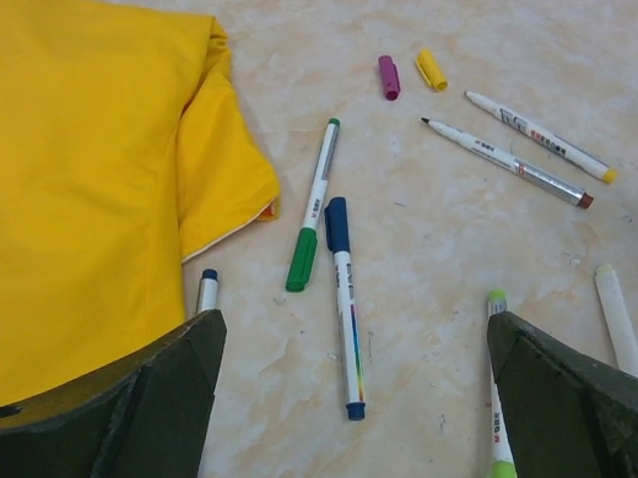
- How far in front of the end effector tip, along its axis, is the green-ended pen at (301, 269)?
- The green-ended pen at (301, 269): 10.0 centimetres.
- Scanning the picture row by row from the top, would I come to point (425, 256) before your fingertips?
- Yes.
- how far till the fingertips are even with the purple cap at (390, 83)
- Something like 26.7 centimetres.
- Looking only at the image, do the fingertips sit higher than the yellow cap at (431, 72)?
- No.
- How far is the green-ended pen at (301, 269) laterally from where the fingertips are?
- For the green-ended pen at (301, 269): 3.4 centimetres left.
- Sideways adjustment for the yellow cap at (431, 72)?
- 5.8 centimetres right or so.
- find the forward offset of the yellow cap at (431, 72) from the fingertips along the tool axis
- 28.4 centimetres more.
